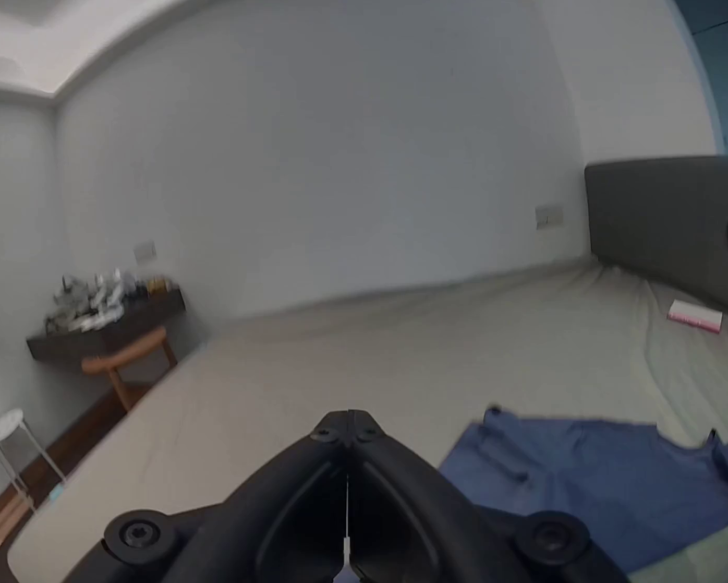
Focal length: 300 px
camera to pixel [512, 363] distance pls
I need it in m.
0.694
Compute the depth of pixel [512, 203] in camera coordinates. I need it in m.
1.293
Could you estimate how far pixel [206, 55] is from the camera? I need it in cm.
105.1
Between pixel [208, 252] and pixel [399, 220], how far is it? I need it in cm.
97.1
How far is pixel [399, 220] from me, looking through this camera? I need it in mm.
1328
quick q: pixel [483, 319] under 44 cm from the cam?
No.
